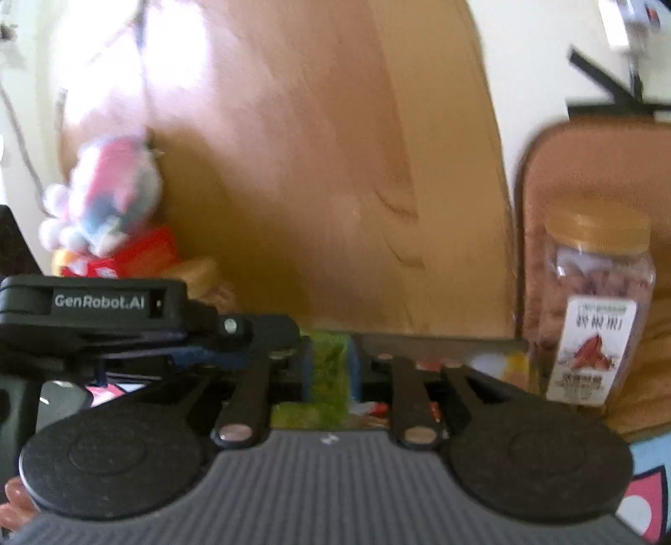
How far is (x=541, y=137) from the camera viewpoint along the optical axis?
0.210 metres

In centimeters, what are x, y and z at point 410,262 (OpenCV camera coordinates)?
(8.8, -0.6, 32.2)

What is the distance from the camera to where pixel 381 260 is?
334 mm

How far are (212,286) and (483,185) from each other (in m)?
0.288

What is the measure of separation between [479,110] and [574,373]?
0.235 metres

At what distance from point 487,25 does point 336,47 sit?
5.79 inches

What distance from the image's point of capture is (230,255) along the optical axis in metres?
0.411

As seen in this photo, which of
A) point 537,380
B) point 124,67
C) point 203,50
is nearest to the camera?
point 537,380

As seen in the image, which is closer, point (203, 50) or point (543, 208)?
point (543, 208)

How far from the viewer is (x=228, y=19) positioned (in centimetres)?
25.9

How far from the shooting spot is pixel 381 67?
9.51 inches

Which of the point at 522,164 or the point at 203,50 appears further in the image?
the point at 203,50

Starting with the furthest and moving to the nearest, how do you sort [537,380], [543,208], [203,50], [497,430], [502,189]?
[203,50]
[502,189]
[543,208]
[537,380]
[497,430]

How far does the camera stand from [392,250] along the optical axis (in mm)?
324

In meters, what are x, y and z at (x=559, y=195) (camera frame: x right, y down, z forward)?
(0.207, -0.065, 0.215)

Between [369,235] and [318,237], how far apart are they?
0.194ft

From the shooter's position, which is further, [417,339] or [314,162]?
[314,162]

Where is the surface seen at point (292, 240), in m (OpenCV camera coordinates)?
(-0.039, -0.032, 0.365)

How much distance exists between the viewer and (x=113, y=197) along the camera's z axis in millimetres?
309

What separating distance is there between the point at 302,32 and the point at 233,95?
0.353 feet

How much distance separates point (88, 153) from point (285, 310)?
0.367 m

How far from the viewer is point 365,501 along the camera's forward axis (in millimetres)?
39

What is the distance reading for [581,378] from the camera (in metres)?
0.170
